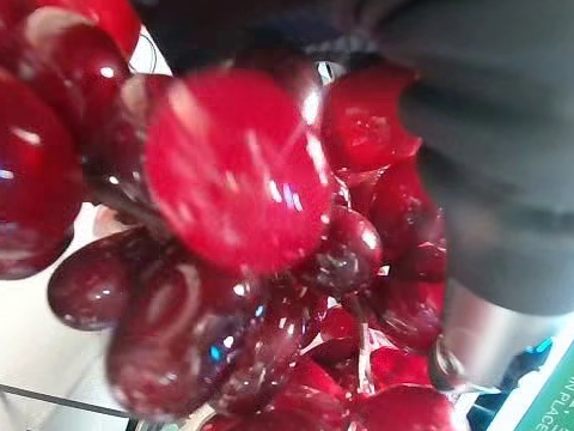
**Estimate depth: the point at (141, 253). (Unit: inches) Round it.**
About 4 in.

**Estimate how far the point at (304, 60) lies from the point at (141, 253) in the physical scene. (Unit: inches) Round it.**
About 2 in.

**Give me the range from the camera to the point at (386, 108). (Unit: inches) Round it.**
About 3 in.

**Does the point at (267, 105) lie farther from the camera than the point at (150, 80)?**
Nope.

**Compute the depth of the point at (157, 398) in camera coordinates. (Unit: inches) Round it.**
About 3 in.

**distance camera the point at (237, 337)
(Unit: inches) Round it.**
About 3 in.

